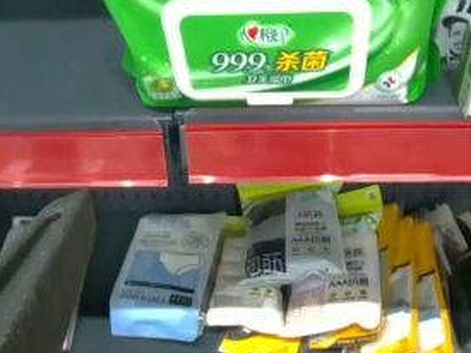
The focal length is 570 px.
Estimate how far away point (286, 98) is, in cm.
36.5
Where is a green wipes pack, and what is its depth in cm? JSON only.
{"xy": [274, 14], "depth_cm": 31.6}
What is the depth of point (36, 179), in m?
0.413
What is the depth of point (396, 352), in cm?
66.9
